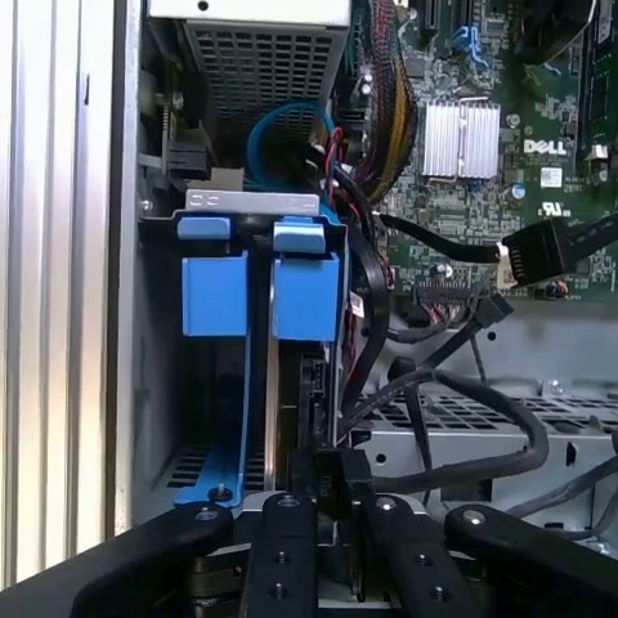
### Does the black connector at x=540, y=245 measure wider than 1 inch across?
No

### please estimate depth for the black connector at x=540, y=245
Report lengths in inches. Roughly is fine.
5

